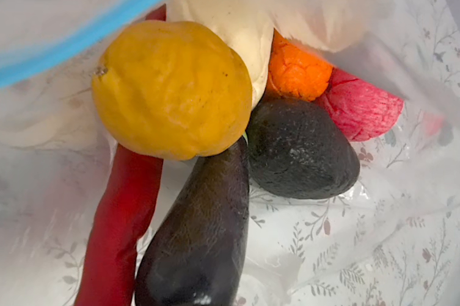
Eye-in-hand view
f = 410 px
Prompt: check: width of the food located at 172,84 < 20cm?
Response: Yes.

Prompt: What depth does the camera see the food located at 172,84 at? Answer in cm.
Response: The camera is 17.4cm from the food located at 172,84.

